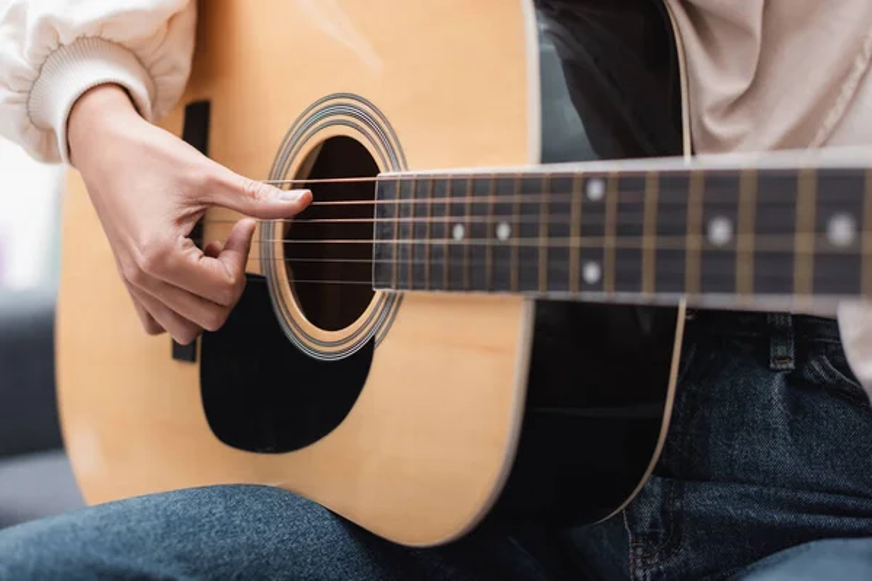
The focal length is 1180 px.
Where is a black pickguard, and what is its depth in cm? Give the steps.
Location: (272, 382)
Endpoints: (204, 340), (340, 421)
Size in pixels = √((340 − 204)² + (421 − 340)²) = 158 px
Real size ≈ 8.6 cm
Depth = focal length × real size ÷ size in pixels = 1180 × 8.6 ÷ 158 = 64.2 cm
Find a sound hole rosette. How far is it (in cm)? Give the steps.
Location: (272, 233)
Endpoints: (319, 358), (339, 93)
Size in pixels = √((339 − 319)² + (358 − 93)²) = 266 px
Real size ≈ 13.5 cm
Depth = focal length × real size ÷ size in pixels = 1180 × 13.5 ÷ 266 = 59.9 cm
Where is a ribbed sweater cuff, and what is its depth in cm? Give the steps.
Location: (85, 77)
Endpoints: (28, 108), (138, 60)
Size in pixels = √((138 − 28)² + (108 − 60)²) = 120 px
Real size ≈ 6.7 cm
Depth = focal length × real size ÷ size in pixels = 1180 × 6.7 ÷ 120 = 65.9 cm
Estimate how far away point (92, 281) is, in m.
0.76
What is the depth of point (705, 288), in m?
0.46
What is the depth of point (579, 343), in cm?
51.6
